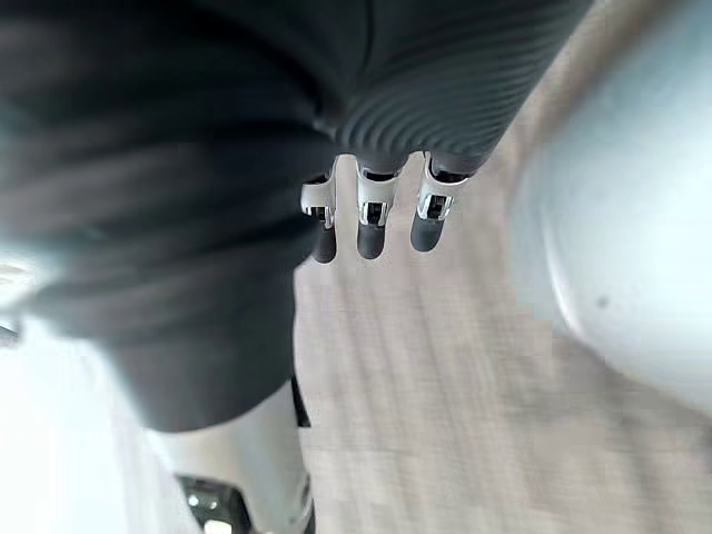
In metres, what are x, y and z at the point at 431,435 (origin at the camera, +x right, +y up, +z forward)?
(0.165, -0.306, 0.663)

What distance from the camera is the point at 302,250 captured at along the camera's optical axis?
69 mm

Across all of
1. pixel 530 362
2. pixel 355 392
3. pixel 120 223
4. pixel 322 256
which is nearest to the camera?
pixel 120 223

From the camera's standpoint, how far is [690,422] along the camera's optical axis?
45.7 cm

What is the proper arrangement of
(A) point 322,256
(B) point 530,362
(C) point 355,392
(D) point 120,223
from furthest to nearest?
(C) point 355,392 > (B) point 530,362 > (A) point 322,256 > (D) point 120,223

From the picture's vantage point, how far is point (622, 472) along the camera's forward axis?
1.640 ft

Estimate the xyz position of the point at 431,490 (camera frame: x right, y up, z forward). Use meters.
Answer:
(0.166, -0.415, 0.664)

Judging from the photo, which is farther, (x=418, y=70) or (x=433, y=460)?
(x=433, y=460)

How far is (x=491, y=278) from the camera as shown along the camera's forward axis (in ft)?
1.955

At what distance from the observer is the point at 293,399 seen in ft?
0.265

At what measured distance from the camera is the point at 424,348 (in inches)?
26.16

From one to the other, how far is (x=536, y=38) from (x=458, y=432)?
0.681 meters

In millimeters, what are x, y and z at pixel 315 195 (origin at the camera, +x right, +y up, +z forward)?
(-13, 36, 140)

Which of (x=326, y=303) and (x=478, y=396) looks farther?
(x=326, y=303)

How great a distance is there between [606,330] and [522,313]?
0.384 ft

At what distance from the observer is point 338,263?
770 millimetres

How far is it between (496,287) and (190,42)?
62.2cm

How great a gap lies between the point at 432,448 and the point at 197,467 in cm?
69.6

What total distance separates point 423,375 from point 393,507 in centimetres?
30.1

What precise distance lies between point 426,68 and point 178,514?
1493 mm

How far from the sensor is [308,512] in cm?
8.3

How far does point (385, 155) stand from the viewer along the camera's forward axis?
0.095m
